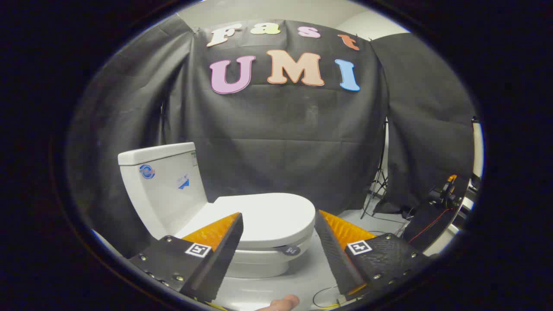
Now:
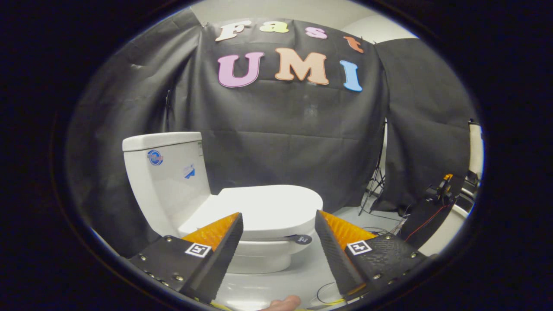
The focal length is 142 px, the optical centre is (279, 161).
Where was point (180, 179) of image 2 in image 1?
[175, 190]
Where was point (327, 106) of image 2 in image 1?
[323, 108]
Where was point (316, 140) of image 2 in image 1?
[313, 144]
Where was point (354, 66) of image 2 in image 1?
[350, 65]
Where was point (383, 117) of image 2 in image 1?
[384, 116]
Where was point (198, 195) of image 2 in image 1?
[194, 204]
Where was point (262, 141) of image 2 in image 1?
[257, 148]
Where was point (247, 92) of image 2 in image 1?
[240, 98]
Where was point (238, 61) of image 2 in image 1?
[230, 66]
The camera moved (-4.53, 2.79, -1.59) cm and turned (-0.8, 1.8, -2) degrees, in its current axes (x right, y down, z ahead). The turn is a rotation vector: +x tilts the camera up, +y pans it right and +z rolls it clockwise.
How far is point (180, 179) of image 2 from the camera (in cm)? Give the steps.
In image 1: (175, 190)
Lens distortion: too large to triangulate
Depth ~ 38.7 cm
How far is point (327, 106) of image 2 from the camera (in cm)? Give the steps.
In image 1: (323, 108)
Lens distortion: too large to triangulate
Depth ~ 79.1 cm
